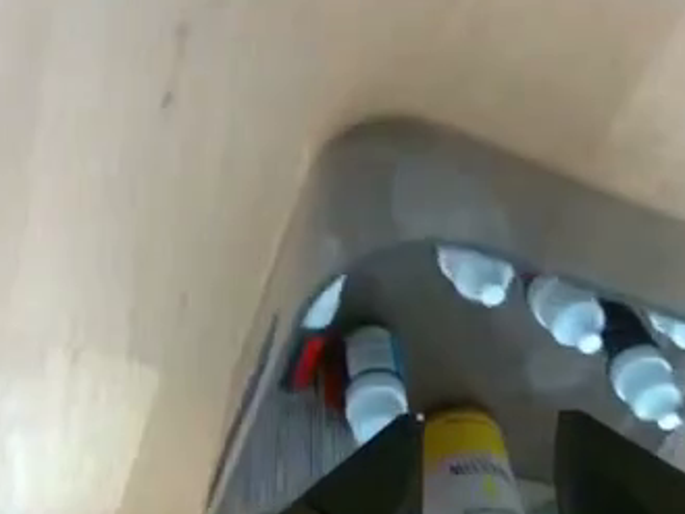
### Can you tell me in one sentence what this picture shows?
A gripper's dark fingers reach over a grey container or recess holding several small bottles and other items, next to a pale wood-like surface.

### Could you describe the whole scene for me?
The view looks down at a grey, round-cornered container or recess beside a light, wood-like surface. Inside are several small bottles with pale caps, something red, and a yellow-topped item with a pale lower part. Two dark gripper fingers come in from the bottom edge, on either side of the yellow-topped item.

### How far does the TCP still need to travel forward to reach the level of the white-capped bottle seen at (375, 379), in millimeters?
Approximately 79 millimetres.

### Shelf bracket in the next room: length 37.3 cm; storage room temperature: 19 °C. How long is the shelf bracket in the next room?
37.3 cm

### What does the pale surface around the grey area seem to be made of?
It looks like light-coloured wood.

